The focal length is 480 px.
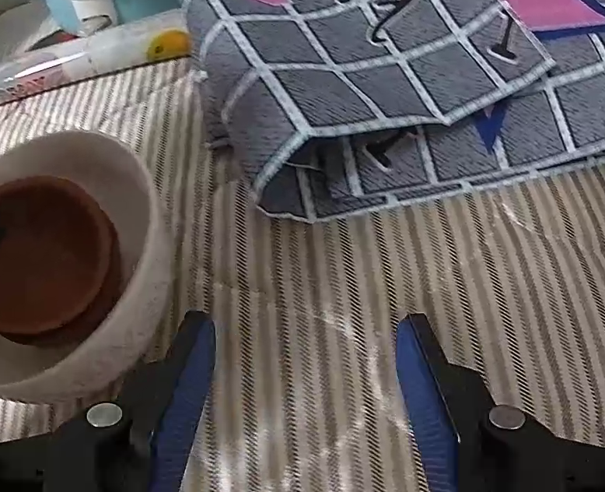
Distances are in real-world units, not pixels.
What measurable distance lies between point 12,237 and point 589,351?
0.252 meters

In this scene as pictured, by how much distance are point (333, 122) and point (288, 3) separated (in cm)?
9.8

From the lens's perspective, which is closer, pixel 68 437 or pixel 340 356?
pixel 68 437

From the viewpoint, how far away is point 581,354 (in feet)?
0.582

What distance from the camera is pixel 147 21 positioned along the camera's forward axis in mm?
281

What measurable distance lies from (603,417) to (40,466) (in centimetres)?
19.8

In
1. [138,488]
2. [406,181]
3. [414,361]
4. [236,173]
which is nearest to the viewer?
[138,488]

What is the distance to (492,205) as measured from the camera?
0.220 metres

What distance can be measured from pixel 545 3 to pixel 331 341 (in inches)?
8.45

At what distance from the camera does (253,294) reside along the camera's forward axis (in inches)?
8.27

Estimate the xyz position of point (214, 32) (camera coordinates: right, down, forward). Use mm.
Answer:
(-43, -103, 213)

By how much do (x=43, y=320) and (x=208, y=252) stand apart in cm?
8.6

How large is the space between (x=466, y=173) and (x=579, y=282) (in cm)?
7.7

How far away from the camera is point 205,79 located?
0.813 ft

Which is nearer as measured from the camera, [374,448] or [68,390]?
[68,390]

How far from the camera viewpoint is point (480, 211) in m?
0.219

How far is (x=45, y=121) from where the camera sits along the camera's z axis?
291 millimetres

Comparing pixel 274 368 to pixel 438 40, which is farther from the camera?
pixel 438 40

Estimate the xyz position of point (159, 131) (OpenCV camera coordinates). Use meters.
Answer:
(-0.085, -0.066, 0.269)

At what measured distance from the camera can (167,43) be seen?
28.5 centimetres

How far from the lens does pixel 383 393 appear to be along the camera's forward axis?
0.600ft

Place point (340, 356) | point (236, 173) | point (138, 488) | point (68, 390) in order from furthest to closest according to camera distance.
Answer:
1. point (236, 173)
2. point (340, 356)
3. point (68, 390)
4. point (138, 488)

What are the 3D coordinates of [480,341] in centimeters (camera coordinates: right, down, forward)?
(7.4, 4.1, 18.7)
